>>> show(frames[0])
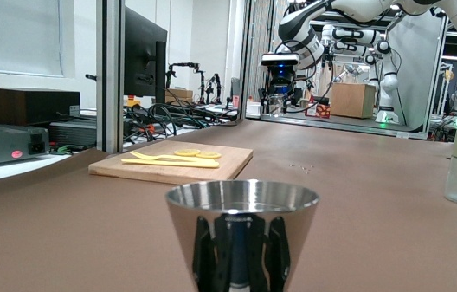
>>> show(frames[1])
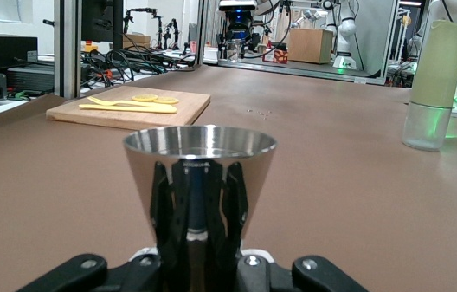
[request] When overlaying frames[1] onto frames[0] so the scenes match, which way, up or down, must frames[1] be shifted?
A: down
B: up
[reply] A: down
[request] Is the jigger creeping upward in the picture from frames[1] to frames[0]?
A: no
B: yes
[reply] A: no
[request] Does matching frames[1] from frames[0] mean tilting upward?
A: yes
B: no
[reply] B: no
